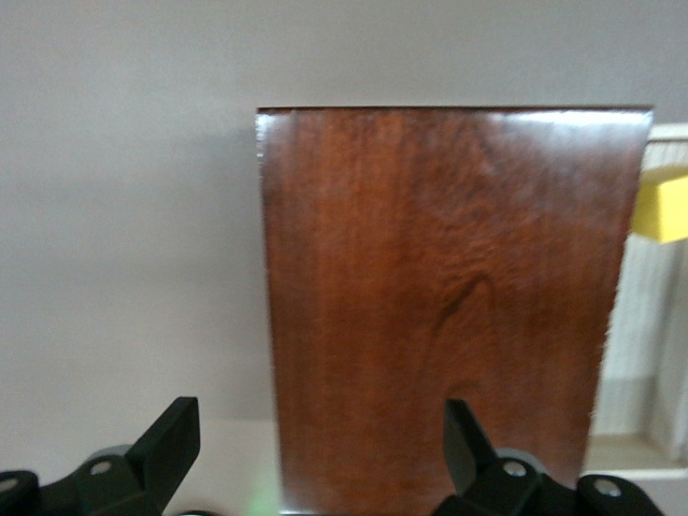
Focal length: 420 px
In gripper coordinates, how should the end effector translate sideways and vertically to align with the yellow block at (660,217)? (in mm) 255 millimeters right; 83 millimeters up
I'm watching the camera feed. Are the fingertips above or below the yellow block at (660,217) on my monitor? below
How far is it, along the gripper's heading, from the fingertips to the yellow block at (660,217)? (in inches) about 6.6 inches
